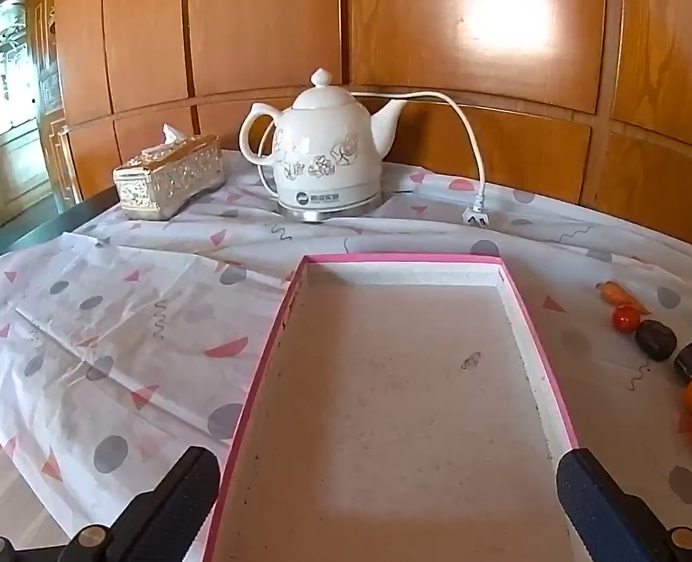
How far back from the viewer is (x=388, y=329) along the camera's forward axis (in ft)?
1.067

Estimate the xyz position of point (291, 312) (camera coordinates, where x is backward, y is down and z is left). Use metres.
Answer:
(-0.332, 0.025, 0.045)

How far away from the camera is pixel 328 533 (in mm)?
182

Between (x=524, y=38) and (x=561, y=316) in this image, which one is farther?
(x=524, y=38)

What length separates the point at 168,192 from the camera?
0.602 m

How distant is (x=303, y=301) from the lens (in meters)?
0.362

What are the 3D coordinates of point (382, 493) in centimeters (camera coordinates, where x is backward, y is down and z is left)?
(-20.2, 11.7, -1.8)

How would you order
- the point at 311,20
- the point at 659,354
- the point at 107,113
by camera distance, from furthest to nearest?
the point at 107,113 > the point at 311,20 > the point at 659,354

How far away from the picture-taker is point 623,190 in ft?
1.501

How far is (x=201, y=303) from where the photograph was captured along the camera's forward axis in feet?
1.270

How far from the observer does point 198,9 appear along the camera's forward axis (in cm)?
65.2

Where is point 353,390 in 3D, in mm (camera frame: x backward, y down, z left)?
(-270, 74, -5)

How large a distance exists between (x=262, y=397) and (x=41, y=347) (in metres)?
0.292

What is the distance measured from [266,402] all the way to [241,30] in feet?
2.261

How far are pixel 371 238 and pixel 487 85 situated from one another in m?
0.290

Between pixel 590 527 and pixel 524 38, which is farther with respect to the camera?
pixel 524 38

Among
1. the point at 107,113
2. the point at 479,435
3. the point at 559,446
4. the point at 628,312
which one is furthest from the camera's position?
the point at 107,113

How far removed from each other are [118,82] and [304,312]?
0.969m

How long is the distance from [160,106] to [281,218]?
56.1cm

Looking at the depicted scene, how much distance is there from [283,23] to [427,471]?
696 mm

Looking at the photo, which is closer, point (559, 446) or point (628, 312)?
point (559, 446)

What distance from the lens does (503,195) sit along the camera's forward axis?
1.737ft

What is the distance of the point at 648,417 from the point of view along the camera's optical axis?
0.749 feet
